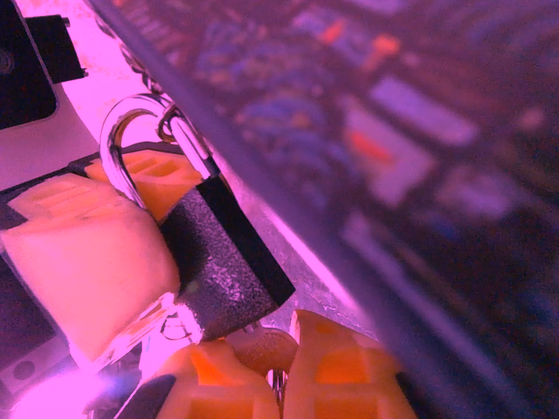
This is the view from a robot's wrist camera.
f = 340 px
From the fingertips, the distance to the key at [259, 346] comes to 2.0 centimeters.
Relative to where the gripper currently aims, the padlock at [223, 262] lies 1.2 centimeters to the left and 3.4 centimeters up.
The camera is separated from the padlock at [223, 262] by 6.5 centimeters.
